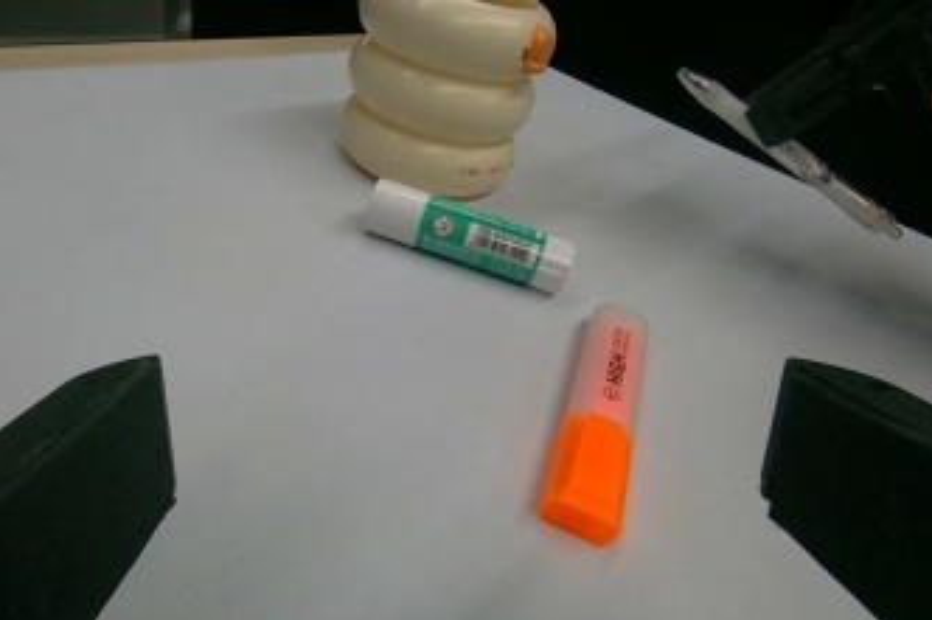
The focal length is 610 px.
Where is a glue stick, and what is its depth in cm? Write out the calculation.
Pixel: (411, 217)
Endpoints: (368, 203), (568, 269)
Apparent span = √((568 - 368)² + (269 - 203)²) = 211 px
Physical span ≈ 9.7 cm
Distance = focal length · physical span / apparent span = 610 · 9.7 / 211 = 28.0 cm
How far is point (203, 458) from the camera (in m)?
0.181
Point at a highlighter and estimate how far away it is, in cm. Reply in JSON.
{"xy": [585, 500], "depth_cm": 18.5}
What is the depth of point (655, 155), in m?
0.479
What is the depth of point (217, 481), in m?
0.177
